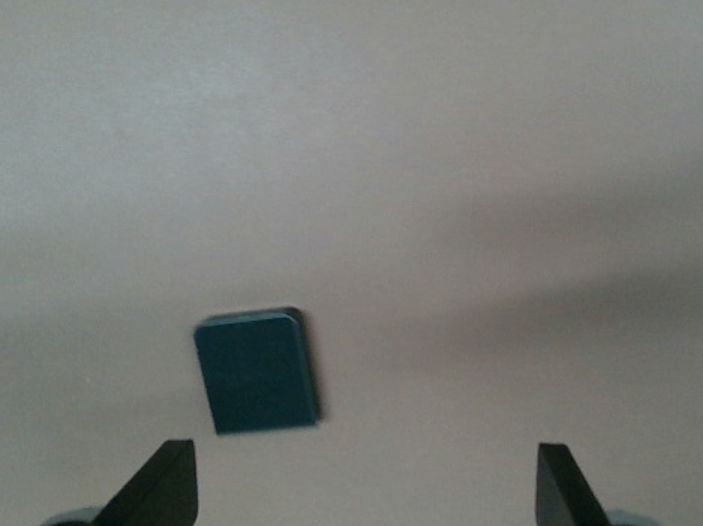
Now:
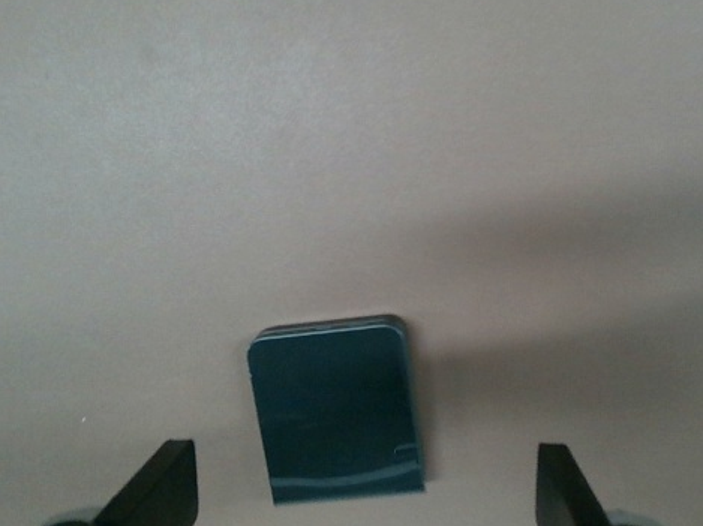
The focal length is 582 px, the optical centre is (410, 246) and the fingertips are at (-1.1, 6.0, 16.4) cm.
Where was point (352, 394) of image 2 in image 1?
[265, 363]
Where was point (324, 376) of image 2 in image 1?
[246, 351]
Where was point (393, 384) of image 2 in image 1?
[292, 356]
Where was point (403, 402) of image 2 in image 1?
[298, 371]
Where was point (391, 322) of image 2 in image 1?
[290, 313]
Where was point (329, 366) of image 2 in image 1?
[248, 344]
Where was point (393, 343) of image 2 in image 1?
[290, 329]
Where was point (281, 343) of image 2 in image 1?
[216, 329]
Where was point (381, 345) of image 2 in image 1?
[282, 330]
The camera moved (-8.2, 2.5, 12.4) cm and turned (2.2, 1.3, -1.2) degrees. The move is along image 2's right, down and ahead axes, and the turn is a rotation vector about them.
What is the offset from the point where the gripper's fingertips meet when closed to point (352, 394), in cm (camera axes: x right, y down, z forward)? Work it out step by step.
In image 1: (265, 363)
Lens distortion: small
Without the rotation = (265, 363) rotated by (-2.2, -1.3, 1.2) degrees = (247, 384)
Disparity in x = 247 - 352 = -105 px
Pixels from centre = 247 - 410 = -163 px
Depth = (focal length * move right - pixels from centre * move ahead) / disparity = (582 * (-8.2) - (-163) * 12.4) / (-105) = (-4772.4 - (-2021.2)) / (-105) = -2751.2 / (-105) = 26.2 cm
Right of the camera = (x - centre x) * depth / focal length = (352 - 410) * 26.2 / 582 = -2.6 cm
Down from the camera = (y - centre y) * depth / focal length = (394 - 246) * 26.2 / 582 = 6.7 cm
From the fingertips = (right, down, depth) - fingertips = (-2.6, 6.7, 26.2) - (-1.1, 6.0, 16.4) = (-1.5, 0.7, 9.8) cm
Would closing now pinch that exact spot? no
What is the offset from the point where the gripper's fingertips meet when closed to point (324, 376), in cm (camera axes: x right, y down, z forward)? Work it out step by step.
In image 1: (246, 351)
Lens distortion: small
Without the rotation = (246, 351) rotated by (-2.2, -1.3, 1.2) degrees = (228, 371)
Disparity in x = 228 - 324 = -96 px
Pixels from centre = 228 - 410 = -182 px
Depth = (focal length * move right - pixels from centre * move ahead) / disparity = (582 * (-8.2) - (-182) * 12.4) / (-96) = (-4772.4 - (-2256.8)) / (-96) = -2515.6 / (-96) = 26.2 cm
Right of the camera = (x - centre x) * depth / focal length = (324 - 410) * 26.2 / 582 = -3.9 cm
Down from the camera = (y - centre y) * depth / focal length = (376 - 246) * 26.2 / 582 = 5.9 cm
From the fingertips = (right, down, depth) - fingertips = (-3.9, 5.9, 26.2) - (-1.1, 6.0, 16.4) = (-2.8, -0.1, 9.8) cm
Would closing now pinch that exact spot? no
